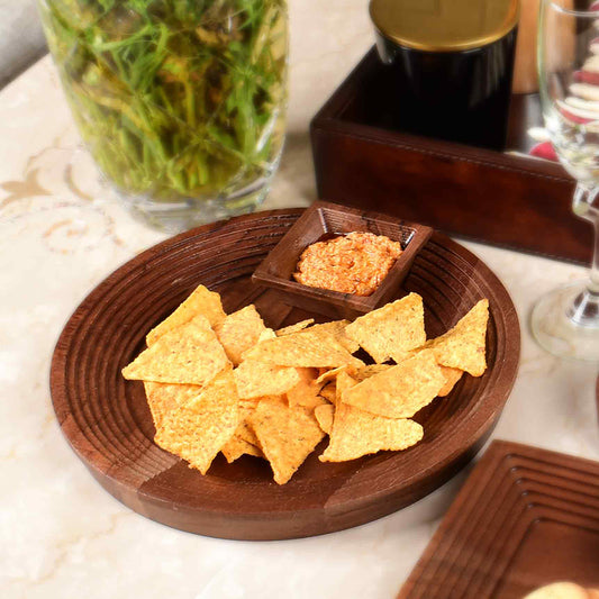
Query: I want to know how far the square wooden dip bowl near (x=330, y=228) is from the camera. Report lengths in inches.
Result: ~42.4 in.
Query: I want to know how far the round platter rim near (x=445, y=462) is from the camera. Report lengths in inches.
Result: ~35.2 in.
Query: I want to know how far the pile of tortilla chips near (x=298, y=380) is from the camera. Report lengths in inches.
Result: ~36.8 in.
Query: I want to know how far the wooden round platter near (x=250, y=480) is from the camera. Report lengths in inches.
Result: ~36.2 in.
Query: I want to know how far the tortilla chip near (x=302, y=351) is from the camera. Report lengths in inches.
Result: ~37.5 in.
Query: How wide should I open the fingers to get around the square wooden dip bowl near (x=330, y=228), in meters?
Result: ~0.082 m.
